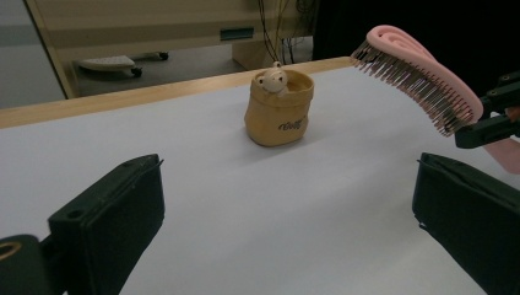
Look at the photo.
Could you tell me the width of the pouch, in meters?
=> Something like 0.08 meters.
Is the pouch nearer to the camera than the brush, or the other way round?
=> That would be the brush.
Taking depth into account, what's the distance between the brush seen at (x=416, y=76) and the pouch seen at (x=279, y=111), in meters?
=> Looks like 0.15 meters.
